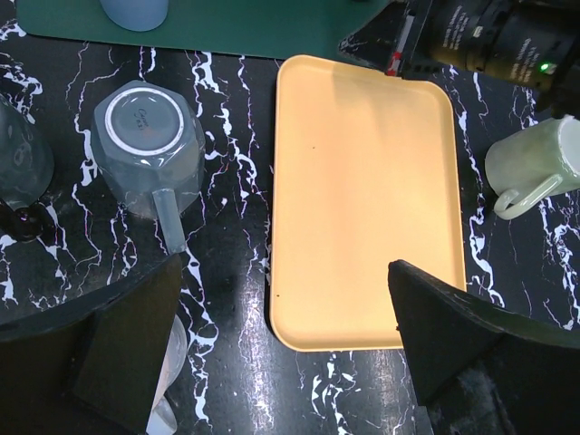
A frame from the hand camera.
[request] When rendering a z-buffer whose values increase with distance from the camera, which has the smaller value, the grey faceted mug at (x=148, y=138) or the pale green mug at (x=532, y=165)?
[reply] The grey faceted mug
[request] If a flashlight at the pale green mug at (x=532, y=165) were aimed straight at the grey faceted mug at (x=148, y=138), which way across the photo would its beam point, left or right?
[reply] Left
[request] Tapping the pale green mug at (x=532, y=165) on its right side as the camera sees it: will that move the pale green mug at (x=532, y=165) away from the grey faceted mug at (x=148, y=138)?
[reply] No
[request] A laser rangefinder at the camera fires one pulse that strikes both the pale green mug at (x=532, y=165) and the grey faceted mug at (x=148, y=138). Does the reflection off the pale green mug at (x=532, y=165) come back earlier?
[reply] No
